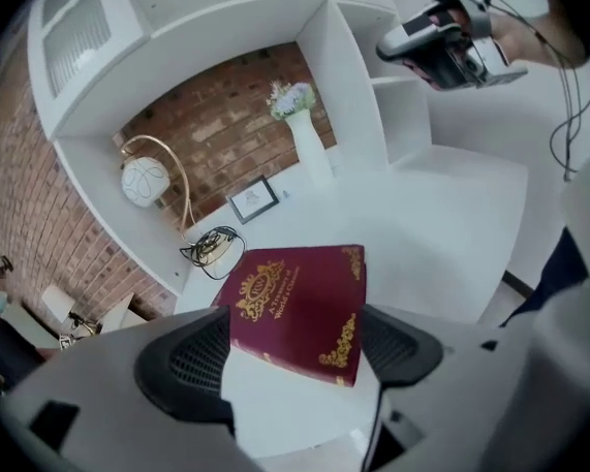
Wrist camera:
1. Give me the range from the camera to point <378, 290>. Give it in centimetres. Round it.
Roughly 21 centimetres.
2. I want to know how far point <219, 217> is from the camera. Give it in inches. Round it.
It's roughly 21 inches from the lens.
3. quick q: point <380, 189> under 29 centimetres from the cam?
no
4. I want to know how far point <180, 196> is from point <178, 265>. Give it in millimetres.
278 millimetres or so.
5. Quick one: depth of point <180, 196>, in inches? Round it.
That's 20 inches.
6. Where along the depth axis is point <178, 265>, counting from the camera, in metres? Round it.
Estimated at 0.41 metres.
